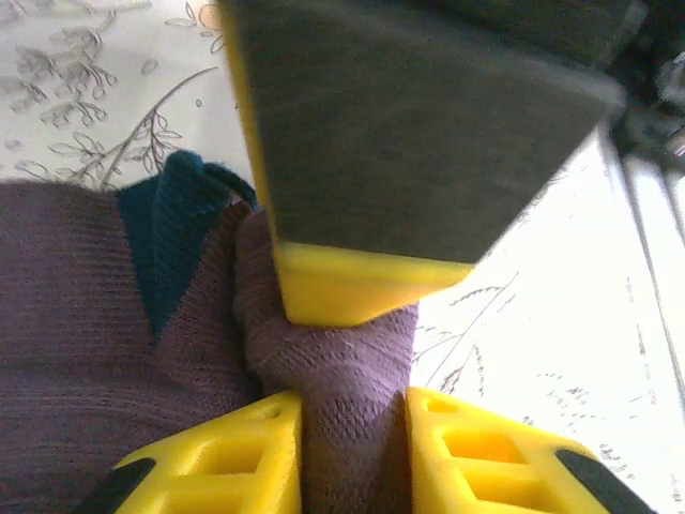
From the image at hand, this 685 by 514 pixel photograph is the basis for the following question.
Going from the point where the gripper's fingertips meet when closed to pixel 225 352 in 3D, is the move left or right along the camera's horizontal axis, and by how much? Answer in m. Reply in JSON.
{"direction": "left", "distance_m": 0.030}

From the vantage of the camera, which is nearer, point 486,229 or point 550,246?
point 486,229

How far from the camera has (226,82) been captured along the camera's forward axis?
0.145m

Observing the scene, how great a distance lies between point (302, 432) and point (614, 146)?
226 mm

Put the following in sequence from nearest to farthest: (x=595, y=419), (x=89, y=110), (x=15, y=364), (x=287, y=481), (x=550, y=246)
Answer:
(x=287, y=481) → (x=15, y=364) → (x=89, y=110) → (x=595, y=419) → (x=550, y=246)

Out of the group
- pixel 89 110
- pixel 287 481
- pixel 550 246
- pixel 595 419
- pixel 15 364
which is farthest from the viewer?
pixel 550 246

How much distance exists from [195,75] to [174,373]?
10.1cm

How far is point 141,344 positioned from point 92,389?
0.014 metres

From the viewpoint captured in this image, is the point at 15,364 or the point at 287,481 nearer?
the point at 287,481

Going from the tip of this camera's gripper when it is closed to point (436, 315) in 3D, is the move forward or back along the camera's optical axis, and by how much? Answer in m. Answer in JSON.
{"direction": "forward", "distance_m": 0.046}

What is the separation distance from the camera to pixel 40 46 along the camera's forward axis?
12.6cm

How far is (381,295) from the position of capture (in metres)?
0.075

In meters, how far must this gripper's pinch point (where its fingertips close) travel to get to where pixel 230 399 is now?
0.028

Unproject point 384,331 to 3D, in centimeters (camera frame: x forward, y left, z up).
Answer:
(9.4, -0.9, -1.7)

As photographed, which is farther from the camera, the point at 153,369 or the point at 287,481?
the point at 153,369

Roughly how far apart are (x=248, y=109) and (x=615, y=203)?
0.208 metres

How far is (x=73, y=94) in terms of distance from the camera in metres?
0.124

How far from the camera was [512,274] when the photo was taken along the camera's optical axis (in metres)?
0.159

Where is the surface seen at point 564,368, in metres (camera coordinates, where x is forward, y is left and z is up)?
(0.151, -0.080, -0.041)

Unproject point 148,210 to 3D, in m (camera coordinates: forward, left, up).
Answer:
(0.107, 0.051, 0.012)

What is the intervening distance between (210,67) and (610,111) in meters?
0.128

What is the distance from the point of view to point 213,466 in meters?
0.073

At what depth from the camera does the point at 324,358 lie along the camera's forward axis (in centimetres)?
8.4

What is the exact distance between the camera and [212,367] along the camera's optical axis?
3.77 inches

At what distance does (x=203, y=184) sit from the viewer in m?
0.099

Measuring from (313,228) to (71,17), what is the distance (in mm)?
133

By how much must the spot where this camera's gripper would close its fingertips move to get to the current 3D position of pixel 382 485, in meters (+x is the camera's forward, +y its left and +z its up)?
(-0.016, -0.005, -0.008)
